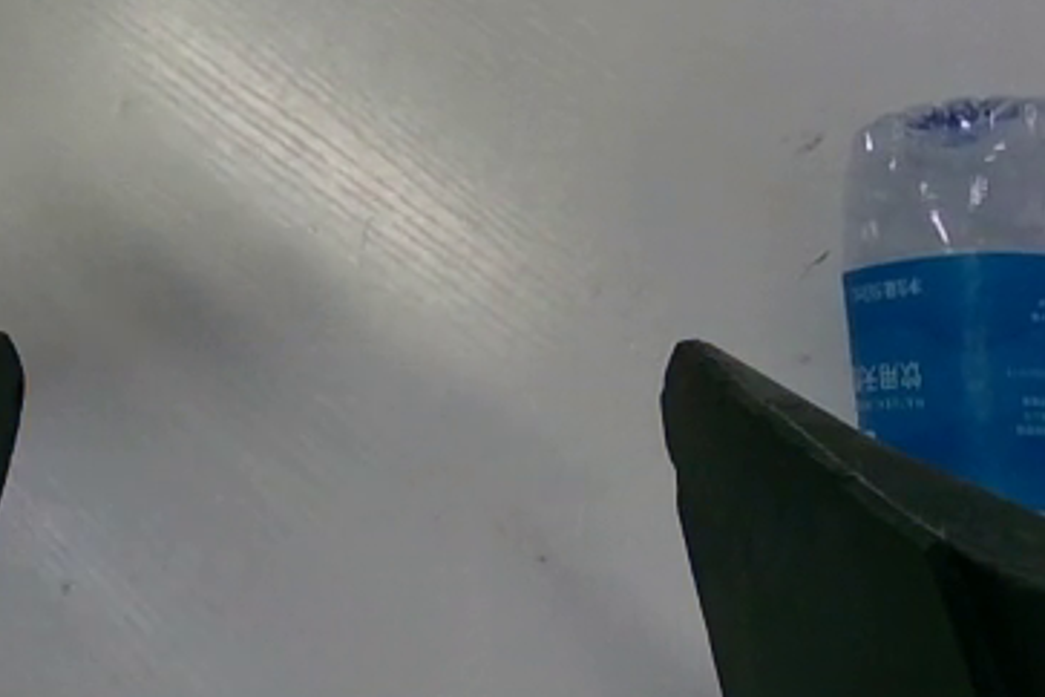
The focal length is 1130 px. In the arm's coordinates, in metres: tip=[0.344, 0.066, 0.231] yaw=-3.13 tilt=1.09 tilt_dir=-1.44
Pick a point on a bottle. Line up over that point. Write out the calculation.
Bottle: at (991, 277)
Where the gripper would land: (523, 415)
Gap right in the image: about 0.123 m
Gap up in the image: about 0.032 m
Image right, in the arm's axes = (cos(yaw), sin(yaw)) = (cos(-3.13), sin(-3.13)) = (-1.000, -0.012)
Image up, in the arm's axes = (-sin(yaw), cos(yaw)) = (0.012, -1.000)
Move = gap right * image right + gap up * image up = 0.123 * (-1.000, -0.012) + 0.032 * (0.012, -1.000) = (-0.123, -0.033) m
New position = tip + move = (0.344, 0.066) + (-0.123, -0.033) = (0.221, 0.033) m
Distance to move = sqrt((-0.123)^2 + (-0.033)^2) = 0.127 m
Lined up to begin with (within 0.02 m)? 0.127 >= 0.02, so no
